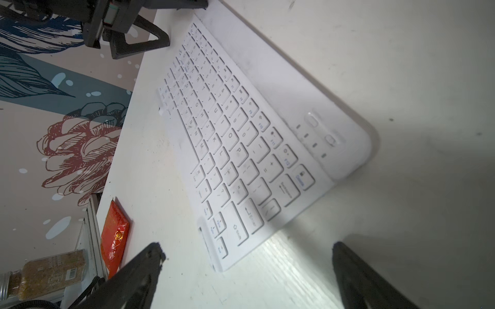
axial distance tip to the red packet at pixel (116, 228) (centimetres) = 13
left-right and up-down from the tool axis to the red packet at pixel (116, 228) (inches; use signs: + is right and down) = (-8, 5)
